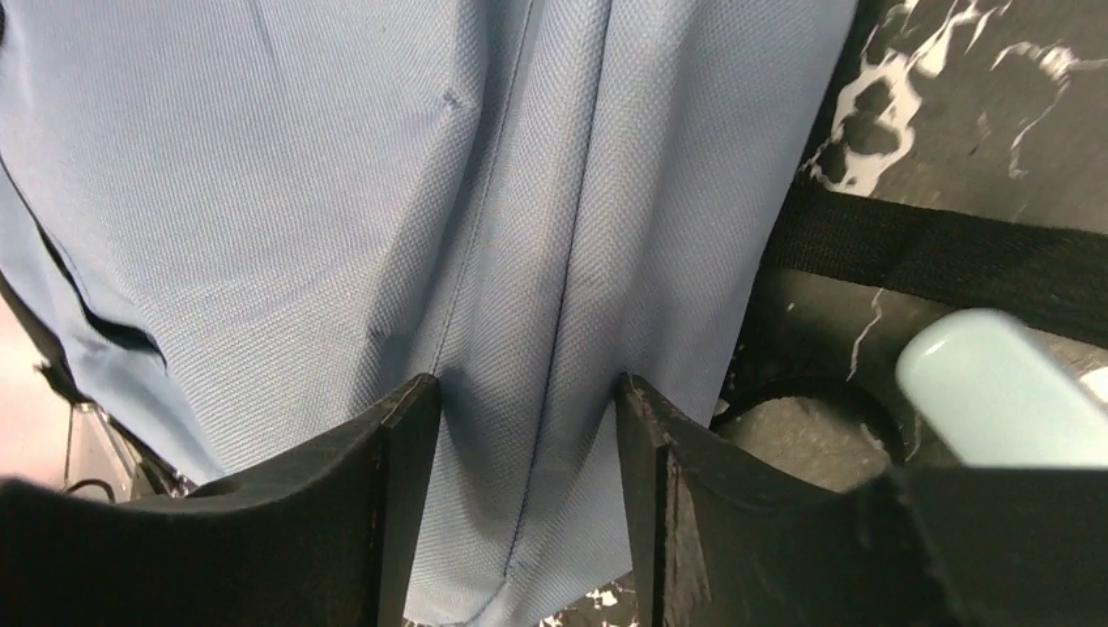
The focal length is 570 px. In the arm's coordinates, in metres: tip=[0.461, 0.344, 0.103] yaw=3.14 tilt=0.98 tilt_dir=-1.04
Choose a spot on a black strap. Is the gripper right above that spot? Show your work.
Black strap: pixel (959, 260)
Spot straight below the gripper: (525, 386)
Offset right in the picture ≈ 0.091 m
Offset up in the picture ≈ 0.032 m
Picture right, in the arm's axes = (cos(yaw), sin(yaw)) = (cos(3.14), sin(3.14)) = (-1.000, 0.002)
Picture up, in the arm's axes = (-sin(yaw), cos(yaw)) = (-0.002, -1.000)
Move = offset right × picture right + offset up × picture up = 0.091 × (-1.000, 0.002) + 0.032 × (-0.002, -1.000) = (-0.091, -0.032) m
Target = tip + move = (0.461, 0.344) + (-0.091, -0.032) = (0.370, 0.312) m
Distance to move = √((-0.091)² + (-0.032)²) = 0.096 m
Lined up (within 0.02 m)? 0.096 ≥ 0.02, so no
